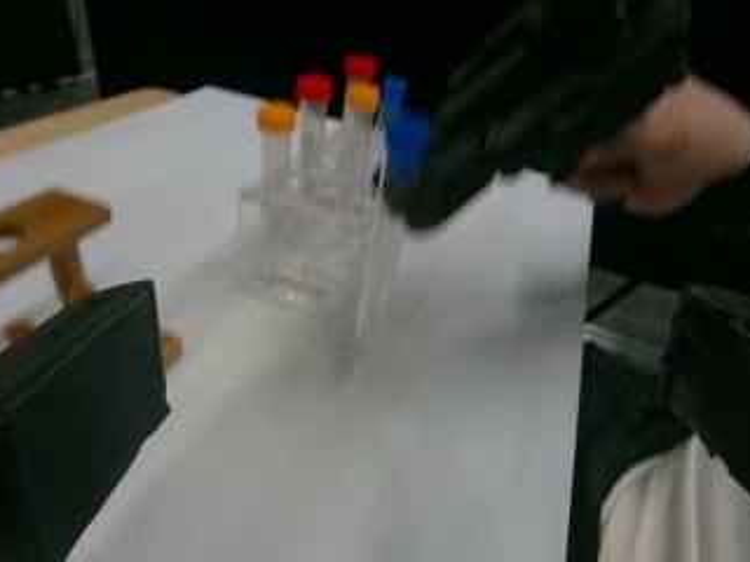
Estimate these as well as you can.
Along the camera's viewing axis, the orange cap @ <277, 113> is 0.273 m out.
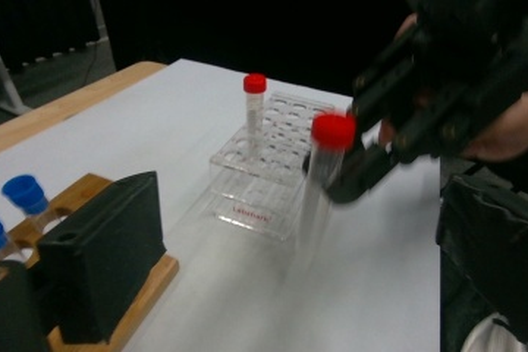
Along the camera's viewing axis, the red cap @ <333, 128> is 0.151 m out.
